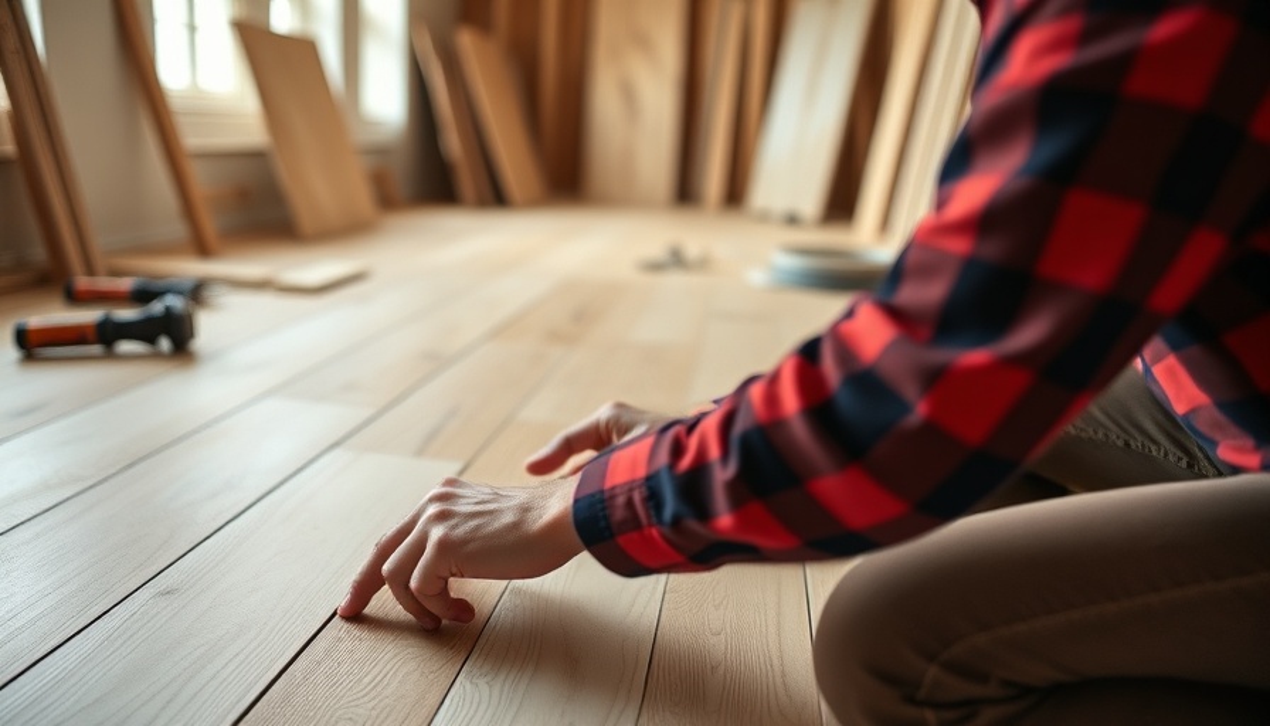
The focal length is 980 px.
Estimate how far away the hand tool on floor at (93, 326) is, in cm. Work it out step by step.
Edge pixels: (13, 327), (195, 323)
Actual span ~ 34.4 cm
Apparent span = sqrt((195 - 13)**2 + (327 - 323)**2) = 182 px
Depth = focal length * actual span / apparent span = 980 * 34.4 / 182 = 185.2 cm
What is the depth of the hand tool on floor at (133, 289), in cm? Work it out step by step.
Edge pixels: (64, 288), (201, 291)
Actual span ~ 31.1 cm
Apparent span = sqrt((201 - 64)**2 + (291 - 288)**2) = 137 px
Depth = focal length * actual span / apparent span = 980 * 31.1 / 137 = 222.5 cm
